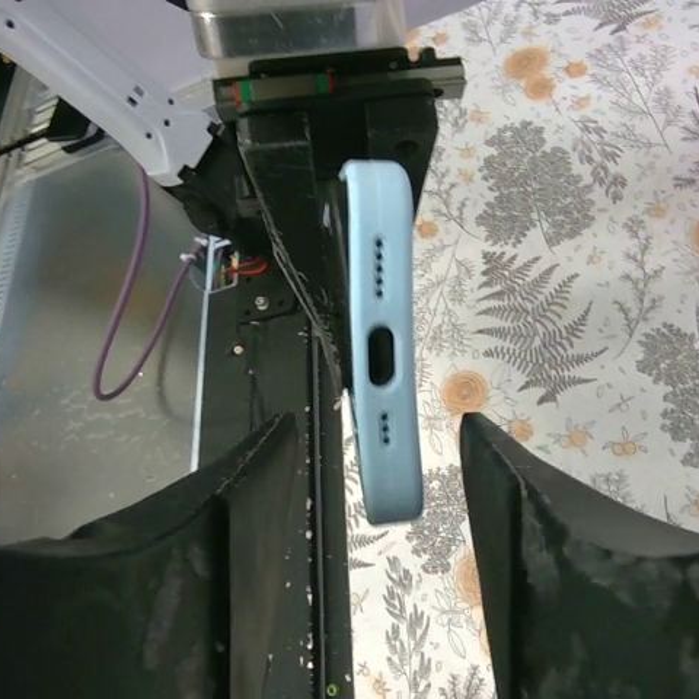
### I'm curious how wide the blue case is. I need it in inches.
0.5in.

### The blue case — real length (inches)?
2.8in.

